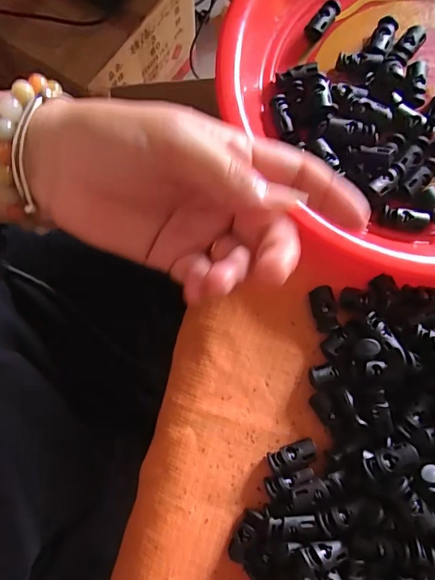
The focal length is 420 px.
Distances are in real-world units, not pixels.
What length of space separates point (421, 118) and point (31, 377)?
1.014 ft

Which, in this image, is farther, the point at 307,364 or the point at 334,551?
the point at 307,364

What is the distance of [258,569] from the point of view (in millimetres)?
213

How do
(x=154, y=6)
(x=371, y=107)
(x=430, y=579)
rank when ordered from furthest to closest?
1. (x=154, y=6)
2. (x=371, y=107)
3. (x=430, y=579)

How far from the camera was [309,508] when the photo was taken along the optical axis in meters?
0.215

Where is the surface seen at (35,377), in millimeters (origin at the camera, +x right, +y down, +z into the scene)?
(-130, 64, 287)

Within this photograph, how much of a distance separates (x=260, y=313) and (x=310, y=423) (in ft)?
0.232

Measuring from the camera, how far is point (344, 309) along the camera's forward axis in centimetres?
25.6

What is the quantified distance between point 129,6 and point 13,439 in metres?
0.709

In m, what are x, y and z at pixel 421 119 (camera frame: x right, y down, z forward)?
(0.127, -0.105, 0.279)

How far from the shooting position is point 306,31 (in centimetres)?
30.0

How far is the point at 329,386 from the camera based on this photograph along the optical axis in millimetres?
239

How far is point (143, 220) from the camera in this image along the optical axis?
0.666 ft

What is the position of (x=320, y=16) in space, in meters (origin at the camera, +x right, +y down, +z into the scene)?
(0.067, -0.179, 0.296)

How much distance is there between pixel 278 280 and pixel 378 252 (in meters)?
0.100

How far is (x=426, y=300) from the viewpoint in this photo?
25.5cm

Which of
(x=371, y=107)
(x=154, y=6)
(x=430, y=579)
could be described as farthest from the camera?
(x=154, y=6)

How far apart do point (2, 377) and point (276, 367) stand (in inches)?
7.07

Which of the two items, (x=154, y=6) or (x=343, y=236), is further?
(x=154, y=6)

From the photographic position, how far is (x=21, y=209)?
0.682 ft

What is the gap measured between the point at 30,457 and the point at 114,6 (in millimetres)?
723

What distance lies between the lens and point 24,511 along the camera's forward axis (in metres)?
0.252

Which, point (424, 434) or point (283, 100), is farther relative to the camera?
point (283, 100)
